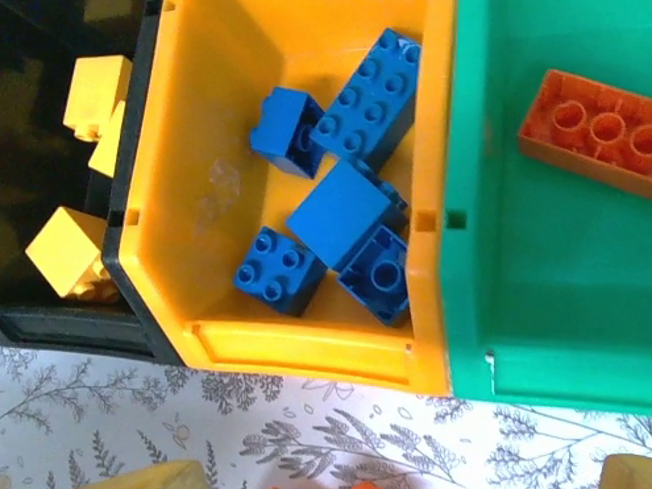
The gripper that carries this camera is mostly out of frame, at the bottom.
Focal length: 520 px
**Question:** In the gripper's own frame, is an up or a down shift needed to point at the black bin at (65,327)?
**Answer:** Down.

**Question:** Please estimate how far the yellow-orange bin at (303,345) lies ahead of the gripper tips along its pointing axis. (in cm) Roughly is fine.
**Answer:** 11 cm.

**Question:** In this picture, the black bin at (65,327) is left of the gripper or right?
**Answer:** Left.

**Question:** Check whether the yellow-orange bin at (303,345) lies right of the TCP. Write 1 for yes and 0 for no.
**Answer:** 0

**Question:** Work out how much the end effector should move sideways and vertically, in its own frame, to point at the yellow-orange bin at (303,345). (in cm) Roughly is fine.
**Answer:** Left: 4 cm; down: 4 cm.

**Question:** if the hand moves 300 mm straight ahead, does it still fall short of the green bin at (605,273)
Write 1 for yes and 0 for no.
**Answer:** 0

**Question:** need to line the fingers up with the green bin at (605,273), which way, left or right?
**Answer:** Right.

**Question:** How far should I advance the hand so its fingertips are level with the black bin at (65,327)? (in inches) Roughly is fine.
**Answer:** 6 in.

